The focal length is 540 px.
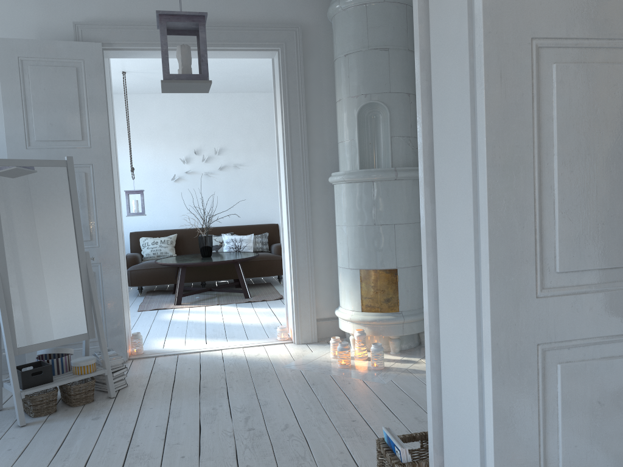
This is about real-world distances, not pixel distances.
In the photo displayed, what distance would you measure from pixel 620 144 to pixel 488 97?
364 millimetres

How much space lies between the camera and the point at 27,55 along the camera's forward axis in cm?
370

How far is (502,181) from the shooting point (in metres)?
1.25

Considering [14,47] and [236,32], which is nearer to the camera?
[14,47]

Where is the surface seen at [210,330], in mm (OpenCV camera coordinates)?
(-929, 804, 4976)

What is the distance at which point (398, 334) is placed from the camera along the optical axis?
12.7 ft

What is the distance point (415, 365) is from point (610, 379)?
7.68 feet

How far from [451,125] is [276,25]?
10.2 ft

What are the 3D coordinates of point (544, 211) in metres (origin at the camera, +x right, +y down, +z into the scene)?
(0.55, -0.07, 1.28)

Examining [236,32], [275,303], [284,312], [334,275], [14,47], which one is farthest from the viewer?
[275,303]

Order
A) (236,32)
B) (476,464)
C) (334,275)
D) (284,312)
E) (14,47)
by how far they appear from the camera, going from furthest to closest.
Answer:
(284,312) > (334,275) > (236,32) > (14,47) > (476,464)

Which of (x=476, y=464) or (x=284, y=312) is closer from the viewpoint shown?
(x=476, y=464)

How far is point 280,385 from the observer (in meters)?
3.38

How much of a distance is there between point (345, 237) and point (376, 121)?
2.86 ft

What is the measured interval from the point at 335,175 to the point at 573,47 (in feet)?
9.04

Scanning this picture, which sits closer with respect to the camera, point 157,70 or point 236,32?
point 236,32

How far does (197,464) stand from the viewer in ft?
7.88

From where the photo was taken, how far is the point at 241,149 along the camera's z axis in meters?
8.12

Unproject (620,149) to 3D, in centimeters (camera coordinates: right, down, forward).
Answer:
(75, -23, 130)

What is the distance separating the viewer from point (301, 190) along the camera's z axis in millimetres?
4255

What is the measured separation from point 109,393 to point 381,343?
189 centimetres

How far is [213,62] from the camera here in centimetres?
629

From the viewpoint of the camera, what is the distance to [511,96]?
124 cm
